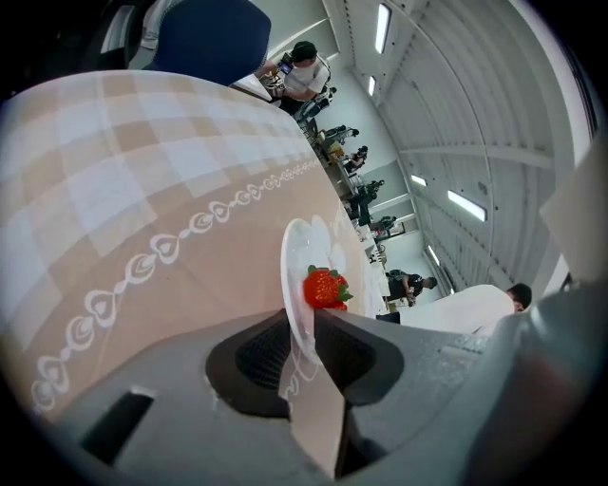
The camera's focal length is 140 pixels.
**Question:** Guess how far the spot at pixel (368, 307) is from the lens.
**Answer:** 35.4 cm.

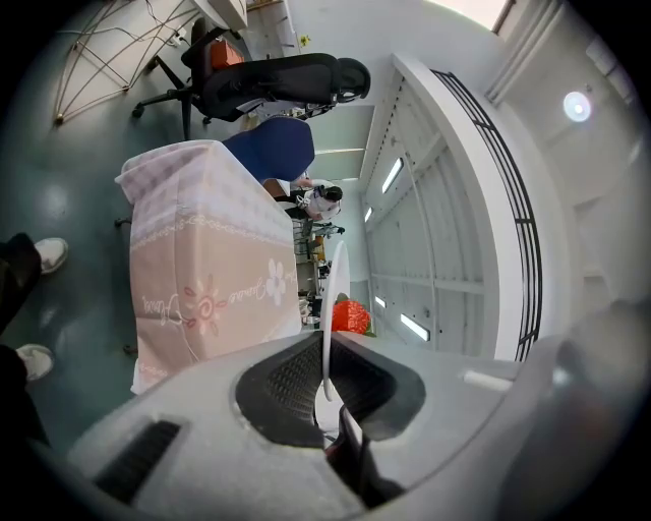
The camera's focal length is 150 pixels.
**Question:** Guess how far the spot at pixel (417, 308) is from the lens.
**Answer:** 303.1 cm.

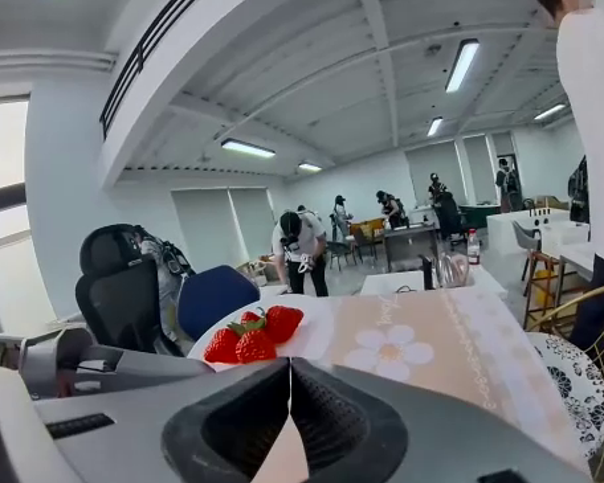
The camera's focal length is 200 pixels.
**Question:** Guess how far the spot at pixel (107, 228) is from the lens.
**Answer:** 57.0 cm.

